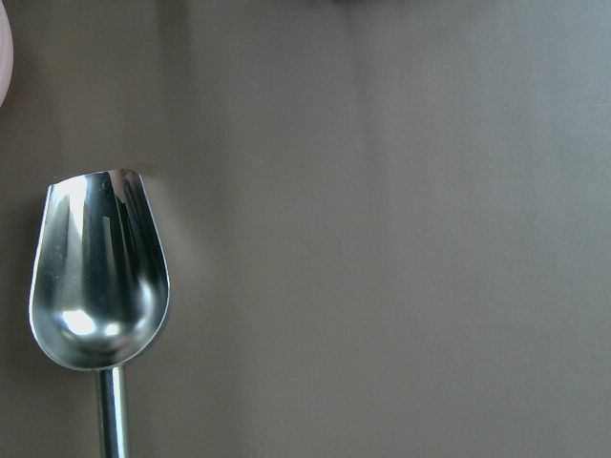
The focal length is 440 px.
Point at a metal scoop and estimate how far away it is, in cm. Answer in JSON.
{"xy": [100, 285], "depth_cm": 32.2}
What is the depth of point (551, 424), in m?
0.340
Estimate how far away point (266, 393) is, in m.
0.338
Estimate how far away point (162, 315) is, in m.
0.307
